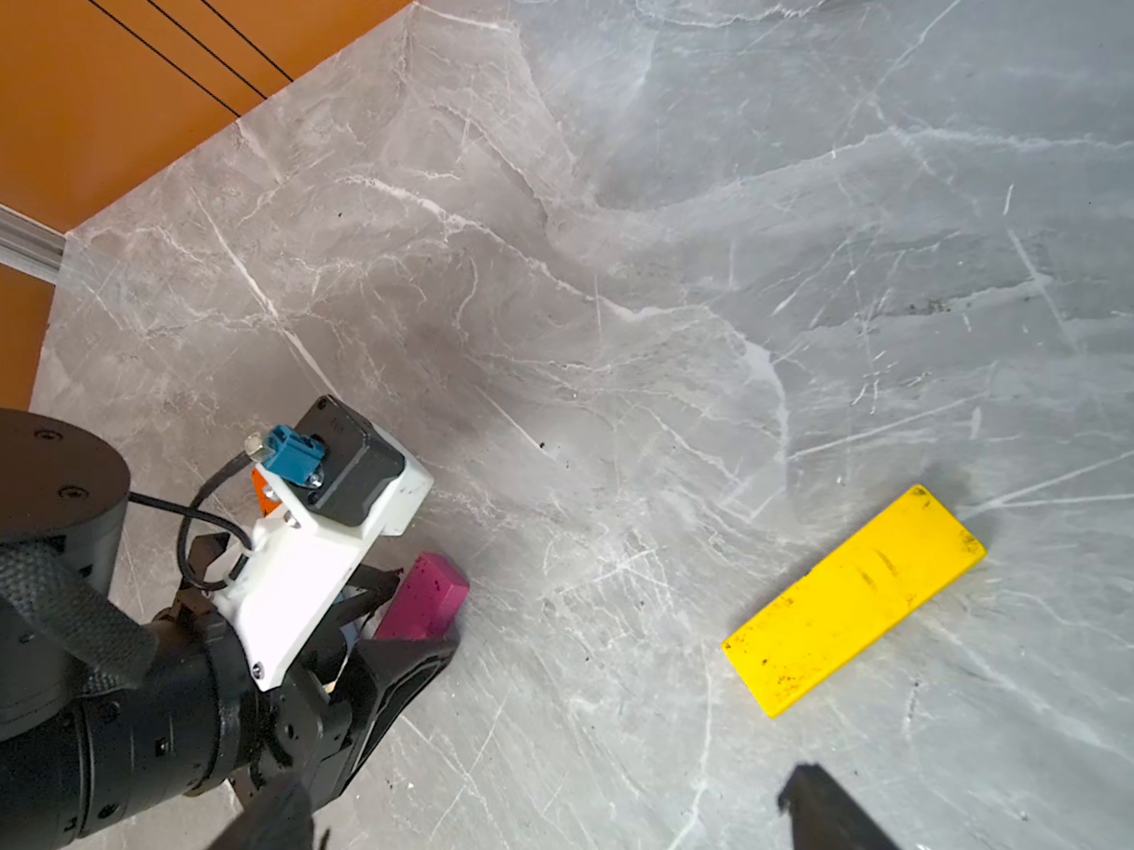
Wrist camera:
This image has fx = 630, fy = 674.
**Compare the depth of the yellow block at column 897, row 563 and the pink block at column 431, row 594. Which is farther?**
The pink block

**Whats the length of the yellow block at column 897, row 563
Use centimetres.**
8.9 cm

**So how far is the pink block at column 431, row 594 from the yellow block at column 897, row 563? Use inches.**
8.2 in

